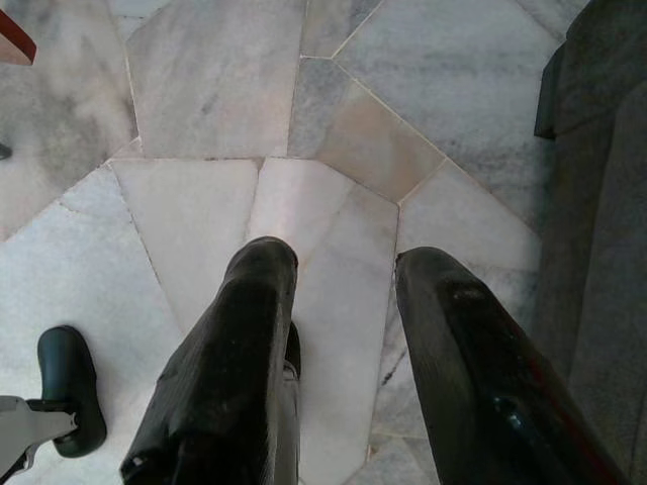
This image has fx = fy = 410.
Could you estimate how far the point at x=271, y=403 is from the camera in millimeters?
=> 73
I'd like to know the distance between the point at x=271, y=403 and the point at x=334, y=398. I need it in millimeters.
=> 623
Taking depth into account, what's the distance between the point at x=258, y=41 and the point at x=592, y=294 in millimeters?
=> 598
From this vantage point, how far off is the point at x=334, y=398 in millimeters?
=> 651
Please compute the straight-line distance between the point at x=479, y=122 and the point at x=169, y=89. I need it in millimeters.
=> 513
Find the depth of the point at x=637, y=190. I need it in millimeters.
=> 389
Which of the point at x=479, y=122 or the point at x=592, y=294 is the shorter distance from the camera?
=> point at x=592, y=294
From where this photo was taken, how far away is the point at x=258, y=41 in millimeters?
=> 669
